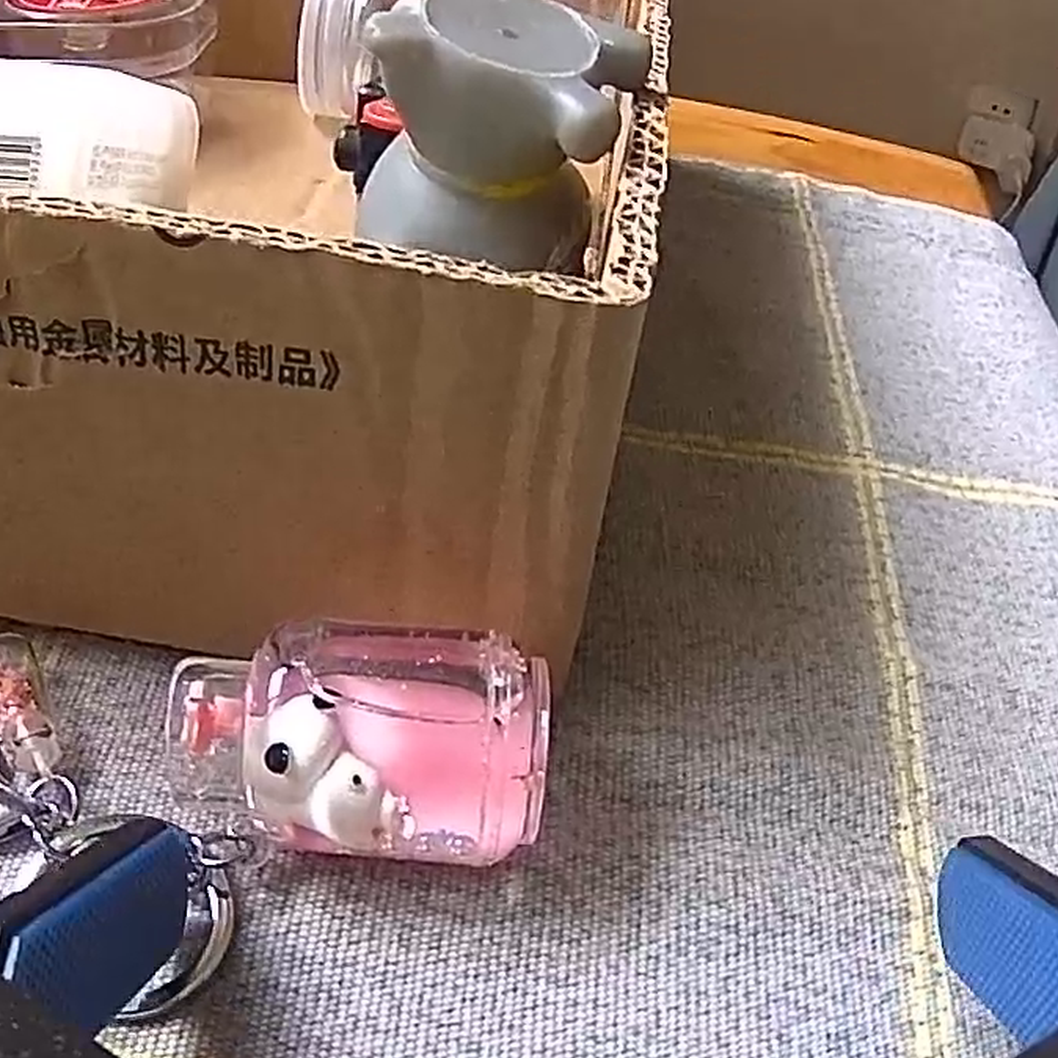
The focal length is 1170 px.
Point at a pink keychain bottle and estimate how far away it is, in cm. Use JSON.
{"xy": [366, 741], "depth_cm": 15.0}
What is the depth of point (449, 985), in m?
0.152
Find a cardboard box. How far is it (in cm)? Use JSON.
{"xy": [175, 430], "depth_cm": 15.0}
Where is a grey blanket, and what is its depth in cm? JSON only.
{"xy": [889, 614], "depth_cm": 21.9}
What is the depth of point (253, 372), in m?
0.144
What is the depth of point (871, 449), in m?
0.259
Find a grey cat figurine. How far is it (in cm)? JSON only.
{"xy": [496, 76], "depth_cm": 17.2}
